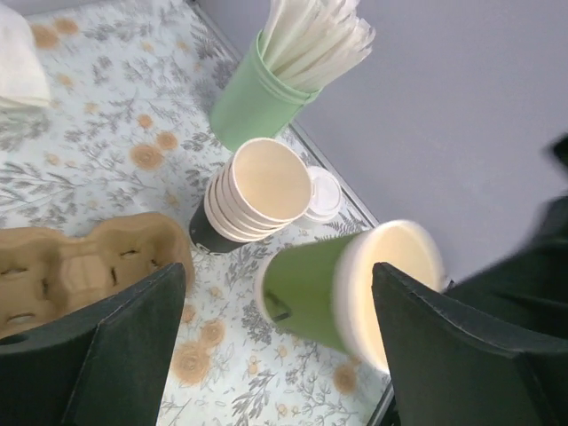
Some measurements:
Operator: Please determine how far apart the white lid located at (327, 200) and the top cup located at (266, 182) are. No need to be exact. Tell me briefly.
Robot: I get 22 cm.
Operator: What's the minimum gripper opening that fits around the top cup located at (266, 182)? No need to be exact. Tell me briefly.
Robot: 9 cm
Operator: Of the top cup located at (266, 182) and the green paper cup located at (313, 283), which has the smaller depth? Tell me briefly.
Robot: The green paper cup is nearer the lens.
